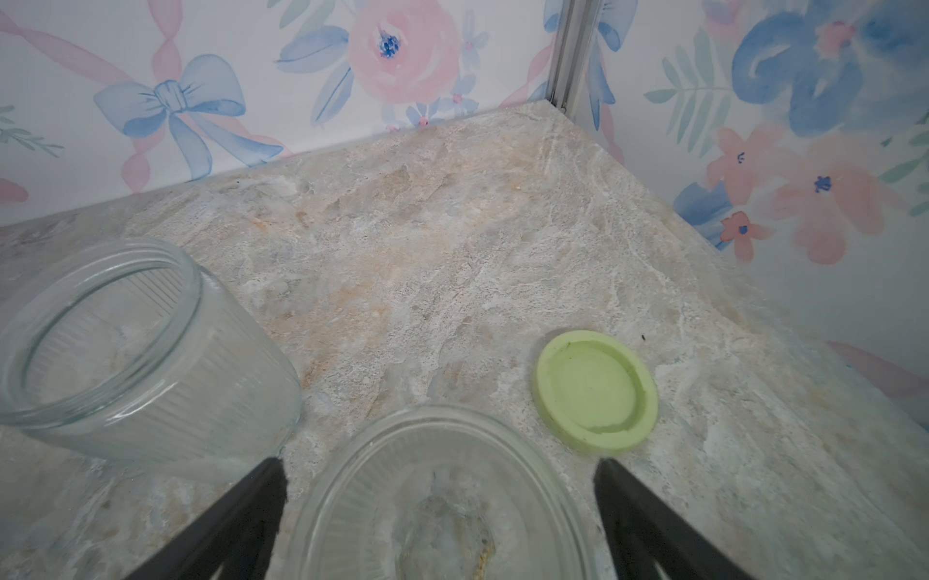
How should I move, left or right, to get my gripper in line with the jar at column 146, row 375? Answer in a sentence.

To reach the jar at column 146, row 375, the hand has to go left.

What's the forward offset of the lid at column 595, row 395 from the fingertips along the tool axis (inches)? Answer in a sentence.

Depth-wise, along the approach, the lid at column 595, row 395 lies in front of the fingers by 4.4 inches.

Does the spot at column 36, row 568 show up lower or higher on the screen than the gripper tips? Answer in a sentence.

The spot at column 36, row 568 is lower in the shot.

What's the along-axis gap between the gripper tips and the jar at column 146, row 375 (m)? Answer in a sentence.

Along where the gripper points, the separation between its tips and the jar at column 146, row 375 is 0.032 meters.

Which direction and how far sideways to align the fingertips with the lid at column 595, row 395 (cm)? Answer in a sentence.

The lateral move that lines the hand up with the lid at column 595, row 395 is 10.5 centimeters right.

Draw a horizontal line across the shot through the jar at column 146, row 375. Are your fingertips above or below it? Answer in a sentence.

The fingertips appear below the jar at column 146, row 375 in the shot.

